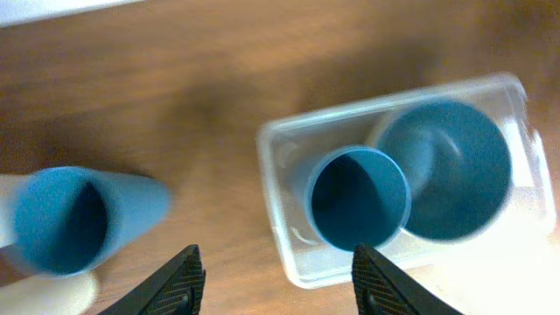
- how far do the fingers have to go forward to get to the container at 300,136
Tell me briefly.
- 31.5 centimetres more.
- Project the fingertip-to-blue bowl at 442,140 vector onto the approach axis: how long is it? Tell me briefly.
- Around 29.3 centimetres forward.
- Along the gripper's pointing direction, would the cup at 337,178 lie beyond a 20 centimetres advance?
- Yes
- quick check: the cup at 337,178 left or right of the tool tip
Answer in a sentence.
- It's right for the cup at 337,178.
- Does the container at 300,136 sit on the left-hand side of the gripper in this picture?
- No
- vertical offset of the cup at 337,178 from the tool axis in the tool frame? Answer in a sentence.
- You'd move 12.8 centimetres down.
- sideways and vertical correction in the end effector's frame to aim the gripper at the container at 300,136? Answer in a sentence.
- You'd move 2.8 centimetres right and 8.3 centimetres down.
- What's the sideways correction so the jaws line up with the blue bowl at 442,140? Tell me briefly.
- 22.4 centimetres right, approximately.
